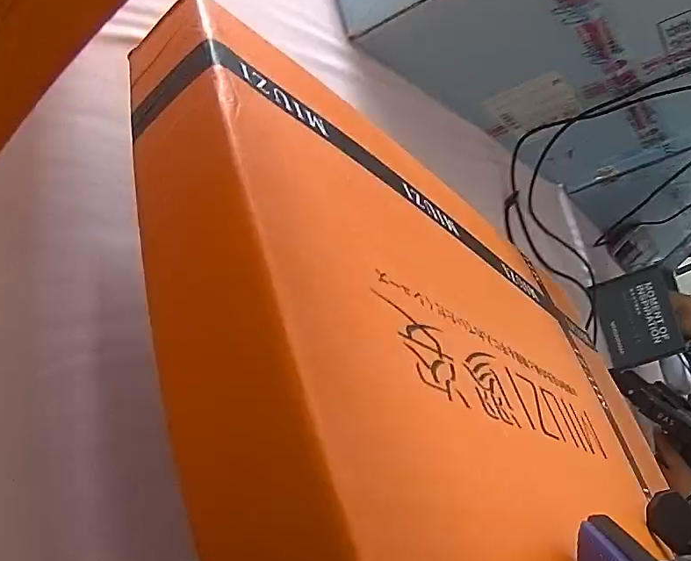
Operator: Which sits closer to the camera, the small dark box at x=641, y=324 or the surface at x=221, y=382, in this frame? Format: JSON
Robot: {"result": "surface at x=221, y=382"}
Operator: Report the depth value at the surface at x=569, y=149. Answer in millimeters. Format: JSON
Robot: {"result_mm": 662}
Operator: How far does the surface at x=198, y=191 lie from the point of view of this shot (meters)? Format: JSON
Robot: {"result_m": 0.125}
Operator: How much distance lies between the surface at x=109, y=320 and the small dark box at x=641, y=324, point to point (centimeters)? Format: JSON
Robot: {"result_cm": 66.5}
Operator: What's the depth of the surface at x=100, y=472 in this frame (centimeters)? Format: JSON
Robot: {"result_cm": 15.6}
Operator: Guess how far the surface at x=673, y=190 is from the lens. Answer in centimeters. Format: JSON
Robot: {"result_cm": 82.4}
